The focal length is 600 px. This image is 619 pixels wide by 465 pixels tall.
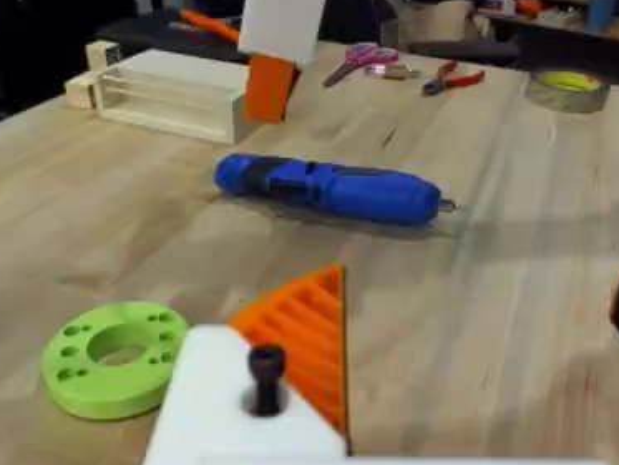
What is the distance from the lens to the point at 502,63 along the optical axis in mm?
1276

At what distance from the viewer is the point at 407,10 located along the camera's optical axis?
59.52 inches

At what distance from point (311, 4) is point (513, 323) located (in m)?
0.28

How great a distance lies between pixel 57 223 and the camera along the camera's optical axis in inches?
20.89

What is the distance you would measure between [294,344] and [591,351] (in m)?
0.32

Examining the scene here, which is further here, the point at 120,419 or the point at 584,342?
the point at 584,342

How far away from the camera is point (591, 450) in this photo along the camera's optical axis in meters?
0.33

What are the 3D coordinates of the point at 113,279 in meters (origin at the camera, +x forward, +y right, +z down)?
(0.465, -0.147, 0.036)

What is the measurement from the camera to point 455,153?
66.3cm

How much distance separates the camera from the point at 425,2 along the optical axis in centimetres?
155.0

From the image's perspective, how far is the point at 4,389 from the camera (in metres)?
0.37

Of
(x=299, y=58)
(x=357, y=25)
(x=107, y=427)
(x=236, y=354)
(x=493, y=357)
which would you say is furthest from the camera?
(x=357, y=25)

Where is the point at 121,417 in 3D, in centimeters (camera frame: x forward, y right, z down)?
(34.7, -10.6, 10.5)

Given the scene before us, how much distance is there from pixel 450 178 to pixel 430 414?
313mm

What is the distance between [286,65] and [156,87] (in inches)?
18.53

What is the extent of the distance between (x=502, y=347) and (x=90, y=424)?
0.863 ft

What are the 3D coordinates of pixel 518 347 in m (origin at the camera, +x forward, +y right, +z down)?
(0.404, 0.143, 0.079)

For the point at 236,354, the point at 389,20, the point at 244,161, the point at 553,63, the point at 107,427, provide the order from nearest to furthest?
the point at 236,354 < the point at 107,427 < the point at 244,161 < the point at 389,20 < the point at 553,63

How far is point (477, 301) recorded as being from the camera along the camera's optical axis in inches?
17.58

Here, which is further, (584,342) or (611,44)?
(611,44)

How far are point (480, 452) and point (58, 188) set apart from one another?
44.9cm

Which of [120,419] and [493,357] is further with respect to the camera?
[493,357]

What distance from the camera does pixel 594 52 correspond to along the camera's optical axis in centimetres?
184.6
